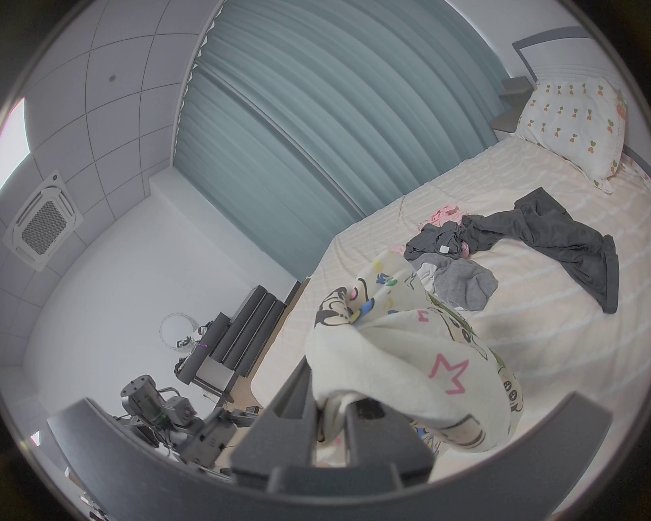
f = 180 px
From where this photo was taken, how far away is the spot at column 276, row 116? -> The camera is 124.7 centimetres from the spot at column 276, row 116.
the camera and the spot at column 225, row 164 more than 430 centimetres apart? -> No.
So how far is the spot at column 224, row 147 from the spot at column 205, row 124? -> About 39.2 centimetres.
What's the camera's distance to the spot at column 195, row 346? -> Roughly 175.1 centimetres.
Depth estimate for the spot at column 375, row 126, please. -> Somewhere near 109.8 centimetres.
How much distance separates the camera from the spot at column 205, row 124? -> Close to 143.9 centimetres.
